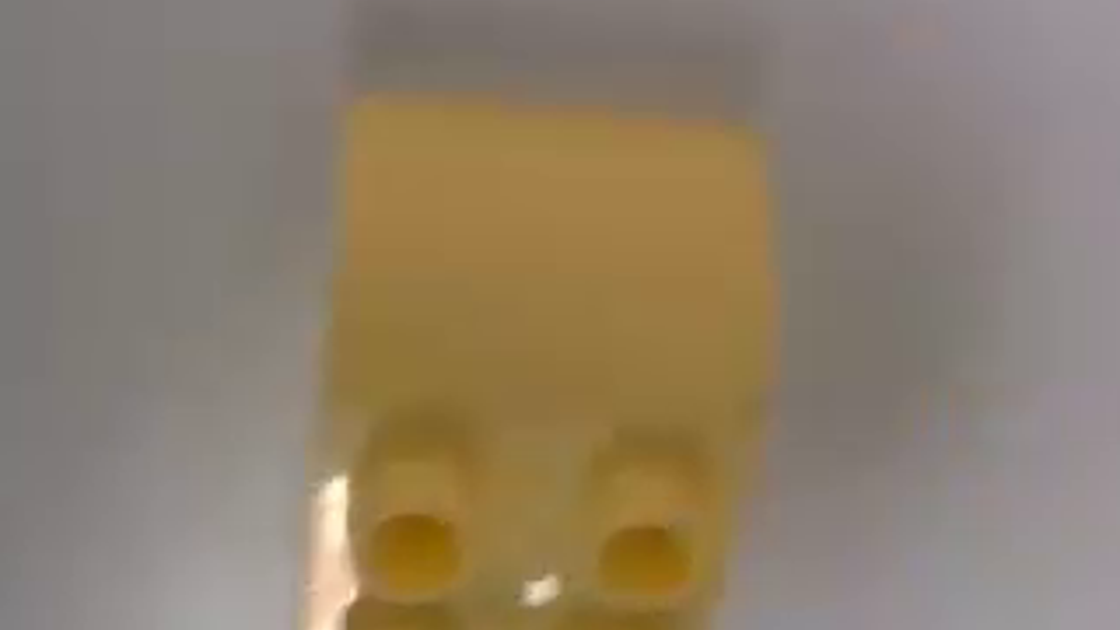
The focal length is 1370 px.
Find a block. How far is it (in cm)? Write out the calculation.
Pixel: (551, 295)
Edges: (318, 416), (750, 459)
Size in the image = √((750 - 318)² + (459 - 416)²) = 434 px
Real size ≈ 3.0 cm
Depth = focal length · real size / size in the image = 1370 · 3.0 / 434 = 9.5 cm
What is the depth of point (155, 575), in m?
0.126
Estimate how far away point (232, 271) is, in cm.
11.2
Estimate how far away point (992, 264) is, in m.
0.118
